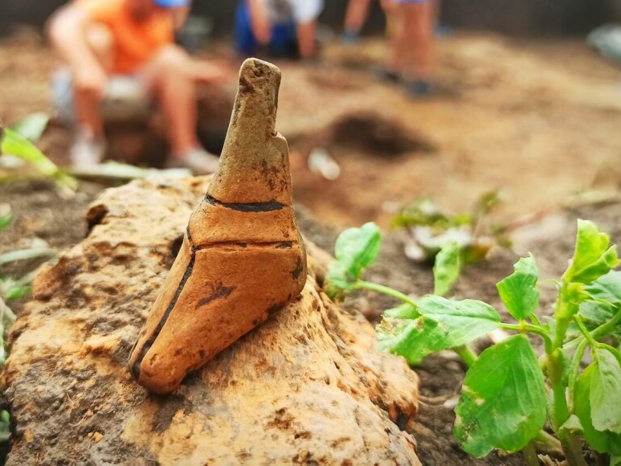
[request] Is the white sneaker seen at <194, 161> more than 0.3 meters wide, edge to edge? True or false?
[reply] False
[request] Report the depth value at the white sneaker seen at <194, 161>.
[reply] 4.27 meters
